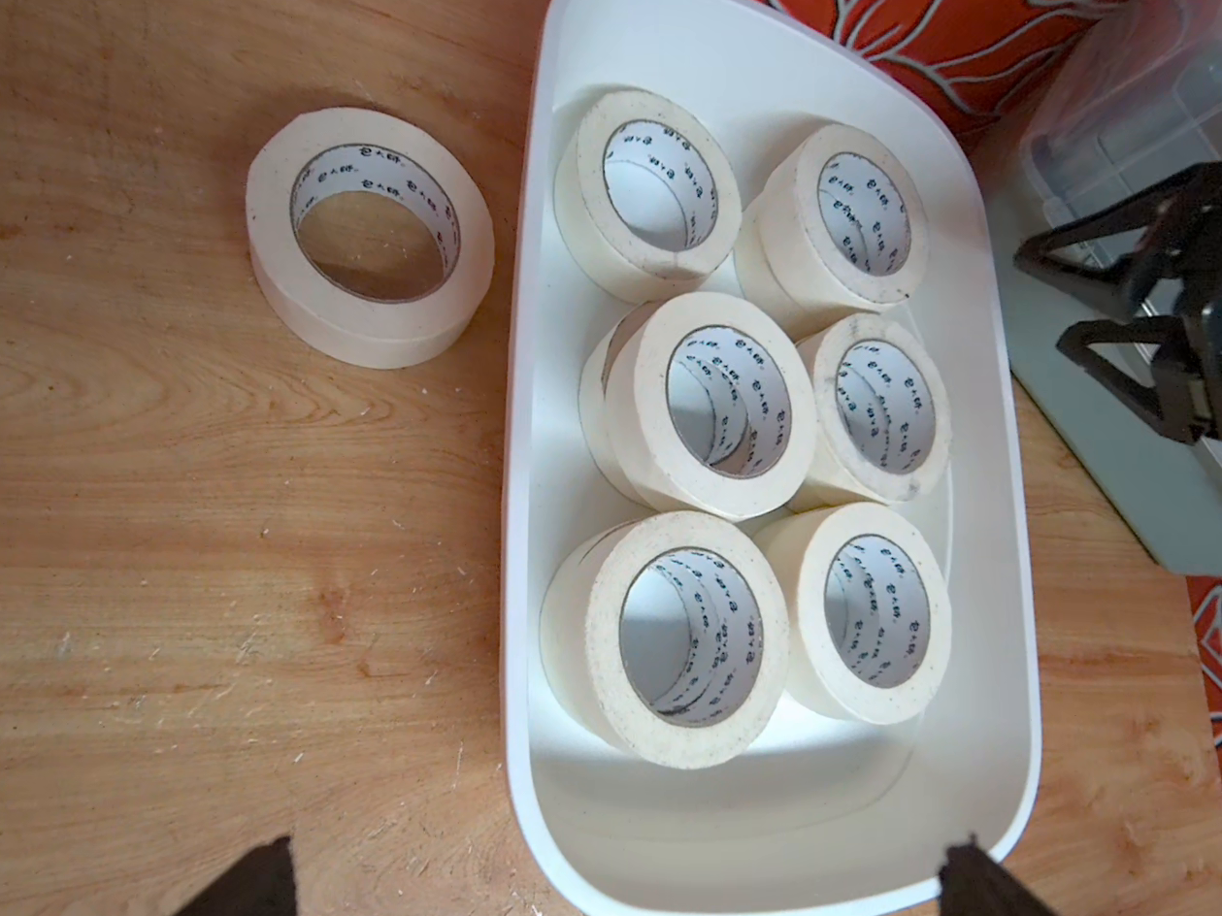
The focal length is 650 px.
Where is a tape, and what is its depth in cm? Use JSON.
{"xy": [341, 150], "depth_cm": 32.4}
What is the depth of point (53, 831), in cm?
26.0
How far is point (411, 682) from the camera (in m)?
0.326
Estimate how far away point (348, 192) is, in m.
0.356
